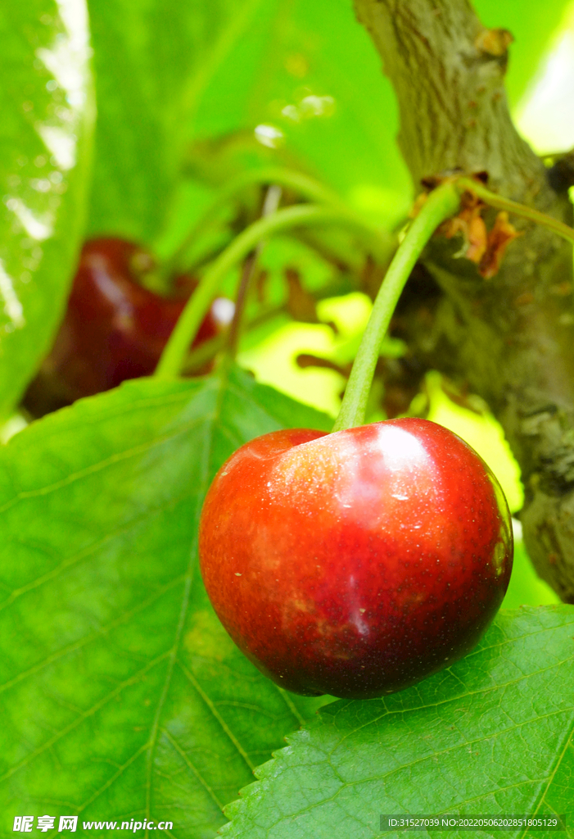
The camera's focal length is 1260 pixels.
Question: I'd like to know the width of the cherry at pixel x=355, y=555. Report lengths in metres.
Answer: About 0.021 m

